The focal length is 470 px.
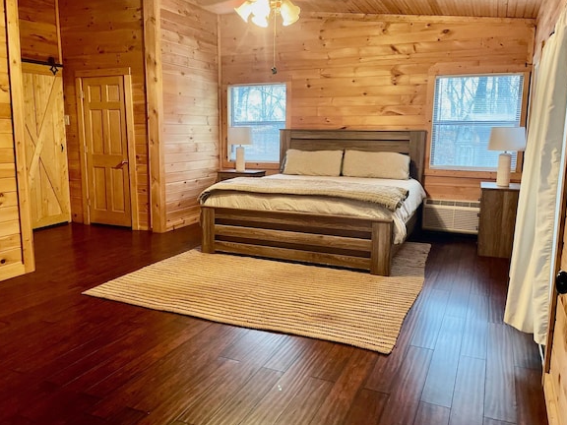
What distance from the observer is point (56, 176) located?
589 centimetres

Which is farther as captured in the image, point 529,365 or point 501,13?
point 501,13

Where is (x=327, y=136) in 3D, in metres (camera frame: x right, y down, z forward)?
(0.56, -0.98, 5.94)

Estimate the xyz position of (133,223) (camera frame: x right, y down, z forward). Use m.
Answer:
(-1.84, 0.14, 5.67)

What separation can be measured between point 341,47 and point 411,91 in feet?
3.42

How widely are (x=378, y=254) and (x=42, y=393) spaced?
2.62m

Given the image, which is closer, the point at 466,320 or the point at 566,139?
the point at 566,139

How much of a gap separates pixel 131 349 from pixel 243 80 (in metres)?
4.58

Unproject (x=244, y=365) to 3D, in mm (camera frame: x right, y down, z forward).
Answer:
(-203, 797, 2439)

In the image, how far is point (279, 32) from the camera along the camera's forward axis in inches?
239

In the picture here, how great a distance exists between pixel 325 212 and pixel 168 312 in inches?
64.7

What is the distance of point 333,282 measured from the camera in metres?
3.71

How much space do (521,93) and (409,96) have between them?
1187 millimetres

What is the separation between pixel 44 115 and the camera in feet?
18.5

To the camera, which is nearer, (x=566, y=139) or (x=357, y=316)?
(x=566, y=139)

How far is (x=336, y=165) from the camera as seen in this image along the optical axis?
18.5 feet

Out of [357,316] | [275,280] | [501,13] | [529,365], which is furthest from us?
[501,13]

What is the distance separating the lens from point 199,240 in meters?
5.12

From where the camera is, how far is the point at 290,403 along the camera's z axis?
83.0 inches

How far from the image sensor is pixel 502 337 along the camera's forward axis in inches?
111

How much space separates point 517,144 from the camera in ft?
15.3

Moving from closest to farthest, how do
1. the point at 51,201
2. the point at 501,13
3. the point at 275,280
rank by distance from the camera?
1. the point at 275,280
2. the point at 501,13
3. the point at 51,201

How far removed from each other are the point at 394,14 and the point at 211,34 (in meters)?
2.38
